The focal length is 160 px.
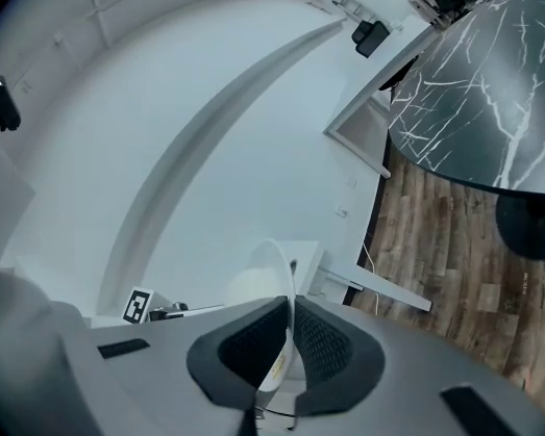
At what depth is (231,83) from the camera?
845 mm

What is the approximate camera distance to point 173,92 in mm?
742

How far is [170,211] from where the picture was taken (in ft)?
2.67

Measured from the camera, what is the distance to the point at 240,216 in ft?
2.94

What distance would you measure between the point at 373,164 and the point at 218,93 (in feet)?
4.24

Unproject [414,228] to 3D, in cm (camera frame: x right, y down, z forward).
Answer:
(88.0, 7.2, 75.5)

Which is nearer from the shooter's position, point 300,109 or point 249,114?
point 249,114

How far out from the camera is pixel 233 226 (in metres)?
0.88

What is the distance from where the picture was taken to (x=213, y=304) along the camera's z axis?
0.80m

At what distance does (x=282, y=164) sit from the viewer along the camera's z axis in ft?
3.27

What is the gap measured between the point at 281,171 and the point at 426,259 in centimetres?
101.2

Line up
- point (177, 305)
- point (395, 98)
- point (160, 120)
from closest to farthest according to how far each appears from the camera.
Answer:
1. point (177, 305)
2. point (395, 98)
3. point (160, 120)

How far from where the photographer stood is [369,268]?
96.2 centimetres

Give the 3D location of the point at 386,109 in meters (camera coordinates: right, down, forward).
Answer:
(1.297, -1.288, 1.330)

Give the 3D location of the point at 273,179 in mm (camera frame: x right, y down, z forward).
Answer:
(4, -241, 969)

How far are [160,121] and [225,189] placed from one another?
546 millimetres

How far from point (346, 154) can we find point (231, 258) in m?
1.14

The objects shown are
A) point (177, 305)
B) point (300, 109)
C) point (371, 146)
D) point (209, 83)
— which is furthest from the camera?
point (371, 146)

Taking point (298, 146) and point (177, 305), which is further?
point (298, 146)

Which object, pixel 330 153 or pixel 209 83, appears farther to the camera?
pixel 330 153

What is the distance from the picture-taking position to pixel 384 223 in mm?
1021

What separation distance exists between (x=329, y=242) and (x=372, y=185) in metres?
0.65

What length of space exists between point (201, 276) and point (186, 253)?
14.8 cm
